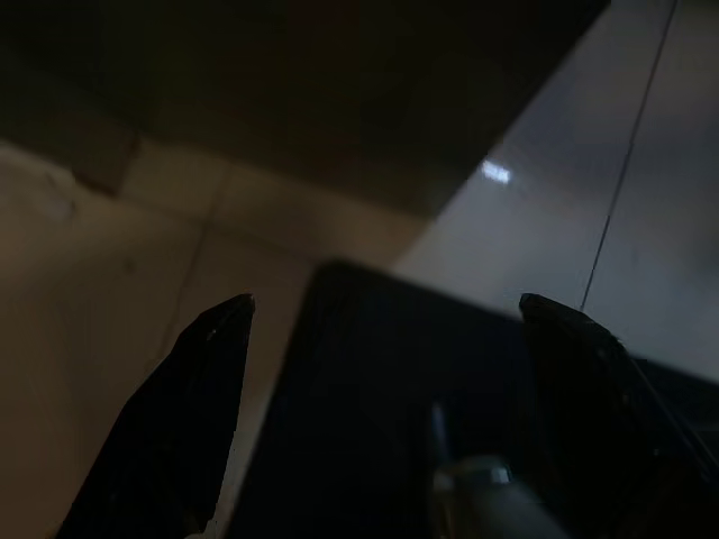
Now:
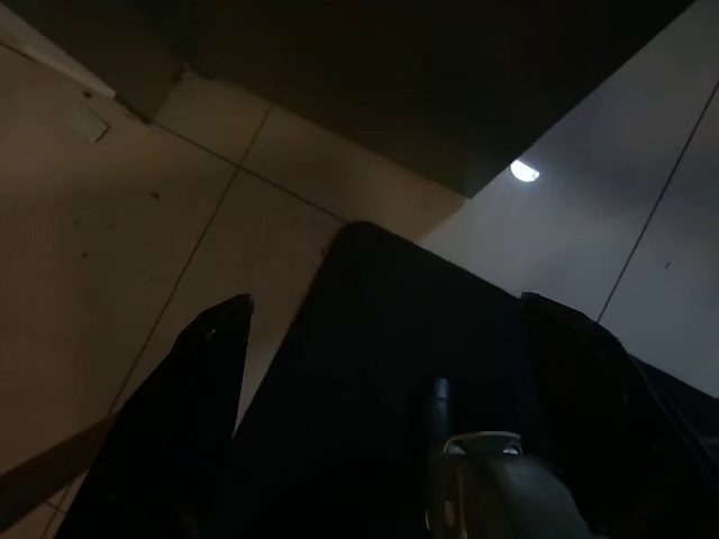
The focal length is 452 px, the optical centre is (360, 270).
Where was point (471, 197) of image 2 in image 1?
[435, 216]
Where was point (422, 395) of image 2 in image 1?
[421, 419]
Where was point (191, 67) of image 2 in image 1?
[147, 136]
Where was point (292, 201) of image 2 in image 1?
[264, 249]
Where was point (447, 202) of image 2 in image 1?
[414, 226]
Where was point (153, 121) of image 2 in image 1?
[117, 193]
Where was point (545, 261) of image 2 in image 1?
[518, 268]
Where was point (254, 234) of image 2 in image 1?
[232, 287]
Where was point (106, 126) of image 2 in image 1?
[71, 205]
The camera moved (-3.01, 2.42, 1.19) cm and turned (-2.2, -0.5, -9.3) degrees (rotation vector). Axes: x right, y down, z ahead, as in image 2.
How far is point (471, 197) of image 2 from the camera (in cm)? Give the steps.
Same point in image 1: (435, 216)
Lens distortion: small
With the camera's turn undone = (435, 216) rotated by (2.2, 0.5, 9.3) degrees = (449, 212)
Disparity in x = 449 - 471 = -22 px
Pixels from centre = 449 - 360 = 89 px
Depth = (focal length × move right - pixels from centre × move ahead) / disparity = (452 × (-3.01) - 89 × 1.19) / (-22) = (-1360.52 - 105.91) / (-22) = -1466.43 / (-22) = 66.7 cm
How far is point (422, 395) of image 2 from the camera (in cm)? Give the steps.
Same point in image 1: (421, 419)
Lens distortion: small
With the camera's turn undone = (421, 419) rotated by (2.2, 0.5, 9.3) degrees = (401, 408)
Disparity in x = 401 - 422 = -21 px
Pixels from centre = 401 - 360 = 41 px
Depth = (focal length × move right - pixels from centre × move ahead) / disparity = (452 × (-3.01) - 41 × 1.19) / (-21) = (-1360.52 - 48.79) / (-21) = -1409.31 / (-21) = 67.1 cm
